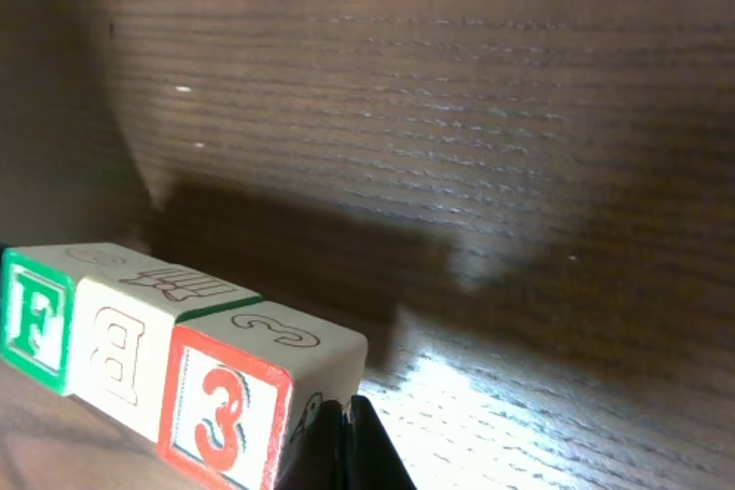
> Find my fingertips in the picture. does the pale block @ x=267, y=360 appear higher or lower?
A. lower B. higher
B. higher
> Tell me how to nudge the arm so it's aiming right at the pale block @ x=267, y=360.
1.2 cm left / 2.0 cm up
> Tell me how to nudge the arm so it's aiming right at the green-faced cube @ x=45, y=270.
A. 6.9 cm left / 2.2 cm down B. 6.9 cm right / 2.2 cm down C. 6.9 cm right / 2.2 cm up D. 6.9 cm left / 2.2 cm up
D. 6.9 cm left / 2.2 cm up
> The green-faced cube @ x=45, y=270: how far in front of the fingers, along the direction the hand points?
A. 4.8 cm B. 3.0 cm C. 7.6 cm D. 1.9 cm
B. 3.0 cm
